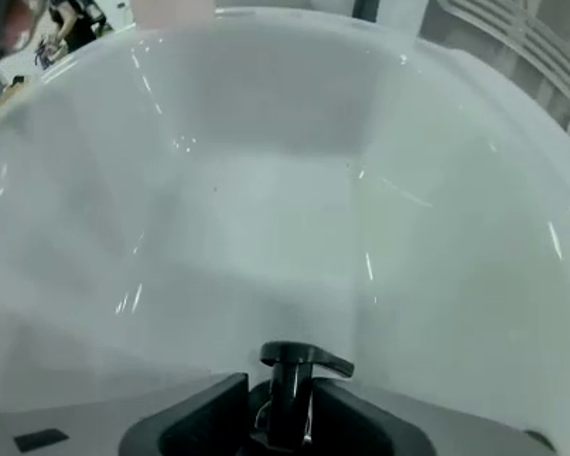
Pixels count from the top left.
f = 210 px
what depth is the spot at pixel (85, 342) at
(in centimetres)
11.7 centimetres
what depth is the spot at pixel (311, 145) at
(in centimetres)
20.4 centimetres
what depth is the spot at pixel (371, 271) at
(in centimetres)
14.9 centimetres
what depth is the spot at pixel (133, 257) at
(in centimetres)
15.0 centimetres
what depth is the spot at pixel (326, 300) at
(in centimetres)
14.3 centimetres
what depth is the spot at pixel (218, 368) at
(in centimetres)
11.9 centimetres
